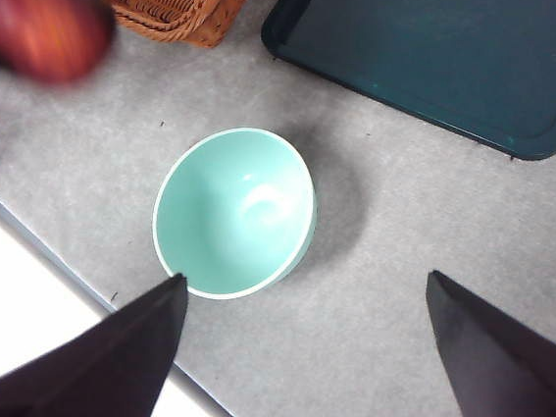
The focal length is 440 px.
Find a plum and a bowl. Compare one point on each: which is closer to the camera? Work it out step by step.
Plum: at (39, 20), depth ≈ 16.6 cm
Bowl: at (235, 212), depth ≈ 34.0 cm
Depths: 16.6 < 34.0
Answer: plum
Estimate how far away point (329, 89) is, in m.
0.369
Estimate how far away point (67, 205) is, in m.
0.420
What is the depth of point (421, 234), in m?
0.310
